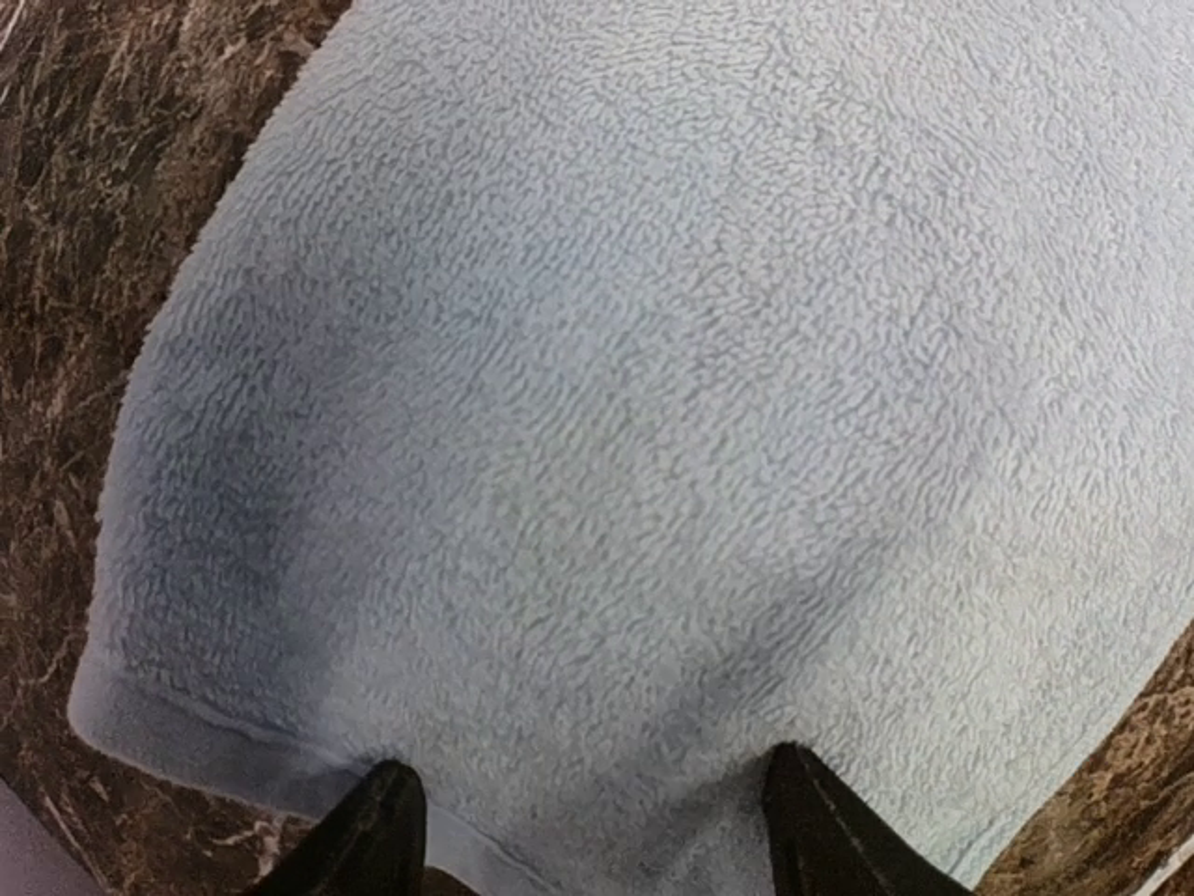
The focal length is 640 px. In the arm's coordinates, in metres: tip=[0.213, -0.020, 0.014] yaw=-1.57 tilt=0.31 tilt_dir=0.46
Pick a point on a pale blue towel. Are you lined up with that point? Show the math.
Pale blue towel: at (653, 391)
Where the gripper would land: (598, 781)
Offset right in the image ≈ 0.008 m
Offset up in the image ≈ 0.062 m
Image right, in the arm's axes = (cos(yaw), sin(yaw)) = (cos(-1.57), sin(-1.57)) = (0.001, -1.000)
Image up, in the arm's axes = (-sin(yaw), cos(yaw)) = (1.000, 0.001)
Move = offset right · image right + offset up · image up = 0.008 · (0.001, -1.000) + 0.062 · (1.000, 0.001) = (0.062, -0.008) m
Target = tip + move = (0.213, -0.020) + (0.062, -0.008) = (0.275, -0.028) m
Length of the move = √(0.062² + (-0.008)²) = 0.063 m
Lined up (within 0.02 m)? 0.063 ≥ 0.02, so no
